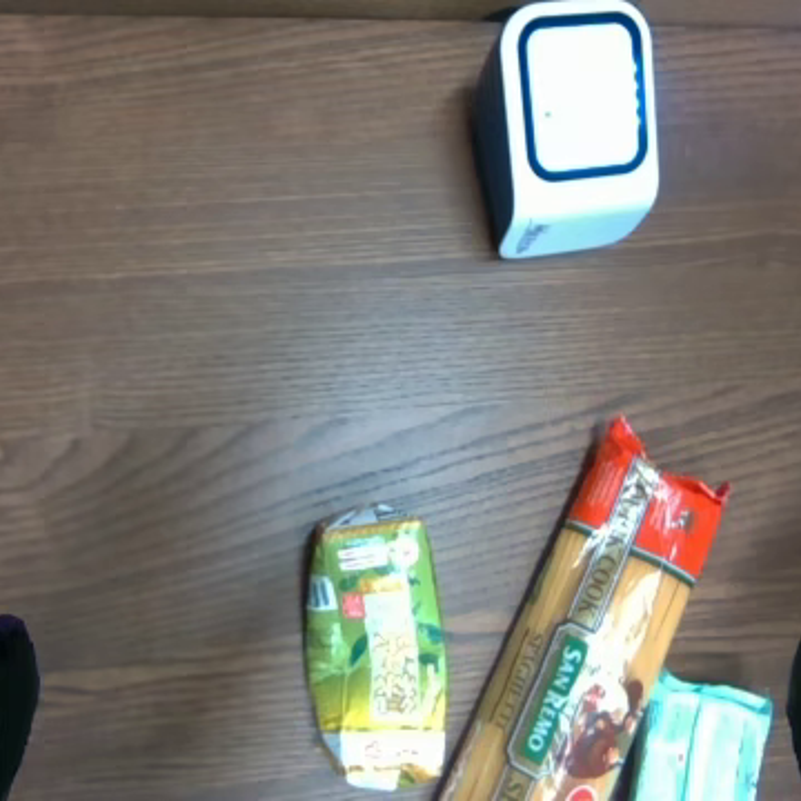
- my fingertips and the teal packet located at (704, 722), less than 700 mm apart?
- yes
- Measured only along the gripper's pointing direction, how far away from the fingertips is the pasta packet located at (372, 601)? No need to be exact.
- Close to 22 cm.
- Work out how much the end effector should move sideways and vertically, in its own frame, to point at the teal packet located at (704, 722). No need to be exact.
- In gripper coordinates, pointing the fingers straight at the teal packet located at (704, 722) calls for a shift of 17 cm to the right and 26 cm down.
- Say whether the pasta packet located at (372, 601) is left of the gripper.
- yes
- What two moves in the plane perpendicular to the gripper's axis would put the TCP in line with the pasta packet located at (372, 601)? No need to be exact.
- You'd move 2 cm to the left and 18 cm down.
